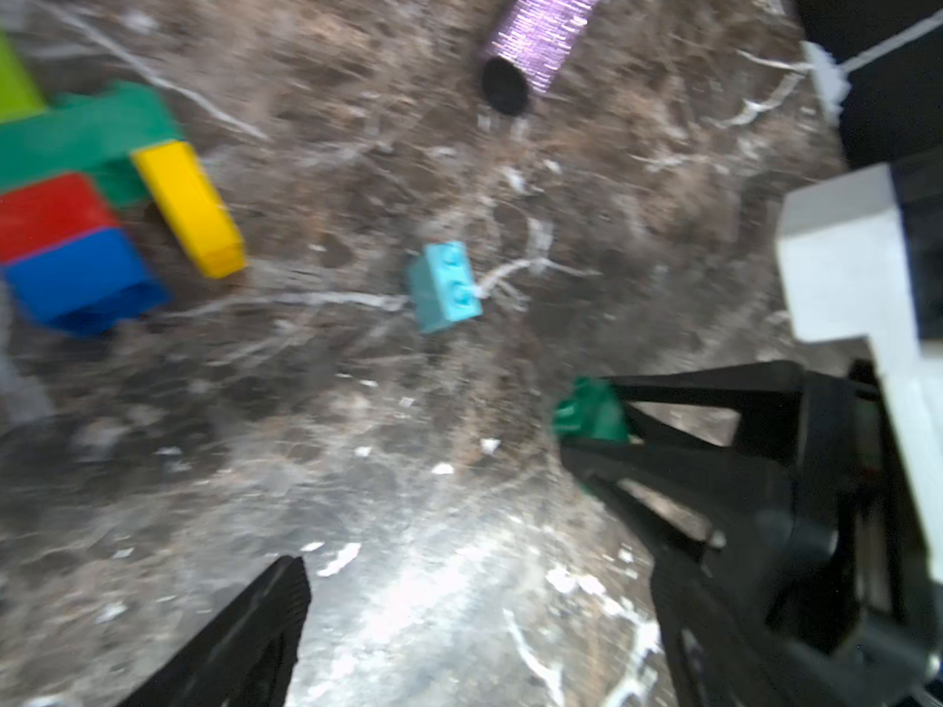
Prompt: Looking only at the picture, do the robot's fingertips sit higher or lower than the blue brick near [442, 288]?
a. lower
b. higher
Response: a

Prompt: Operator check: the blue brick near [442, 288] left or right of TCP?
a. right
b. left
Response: b

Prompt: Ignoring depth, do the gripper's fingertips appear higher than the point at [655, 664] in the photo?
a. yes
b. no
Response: a

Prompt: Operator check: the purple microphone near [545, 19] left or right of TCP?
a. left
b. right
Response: b

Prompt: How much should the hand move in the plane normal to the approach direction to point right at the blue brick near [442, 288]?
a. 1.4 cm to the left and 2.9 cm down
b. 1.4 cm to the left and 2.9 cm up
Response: b

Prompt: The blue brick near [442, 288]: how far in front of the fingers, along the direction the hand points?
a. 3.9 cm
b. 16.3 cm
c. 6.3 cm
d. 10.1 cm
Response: d

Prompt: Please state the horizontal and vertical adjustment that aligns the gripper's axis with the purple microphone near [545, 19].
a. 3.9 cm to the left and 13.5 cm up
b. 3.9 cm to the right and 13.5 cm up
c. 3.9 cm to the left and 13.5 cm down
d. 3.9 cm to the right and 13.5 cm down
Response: b

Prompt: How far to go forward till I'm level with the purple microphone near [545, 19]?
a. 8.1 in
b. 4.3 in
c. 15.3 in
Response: a

